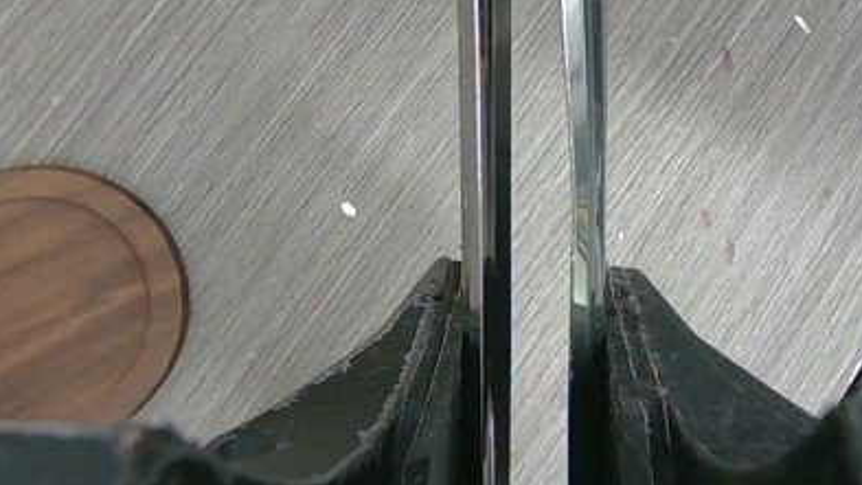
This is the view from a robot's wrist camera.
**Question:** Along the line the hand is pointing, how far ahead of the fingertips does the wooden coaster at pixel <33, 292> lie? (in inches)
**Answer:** Around 2.5 inches.

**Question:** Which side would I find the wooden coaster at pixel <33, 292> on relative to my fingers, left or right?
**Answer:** Left.

